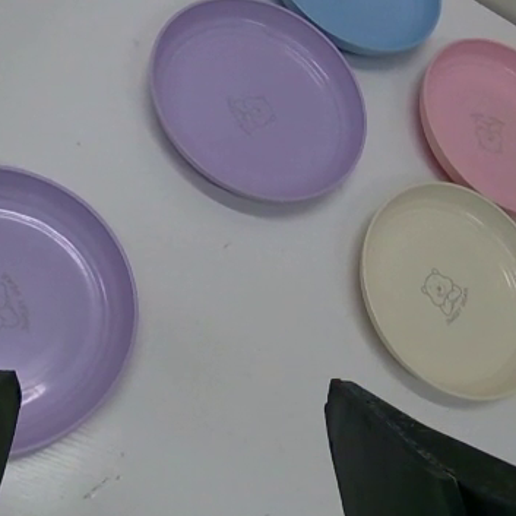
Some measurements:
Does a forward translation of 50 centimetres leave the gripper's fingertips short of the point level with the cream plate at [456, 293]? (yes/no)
no
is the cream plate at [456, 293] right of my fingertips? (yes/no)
yes
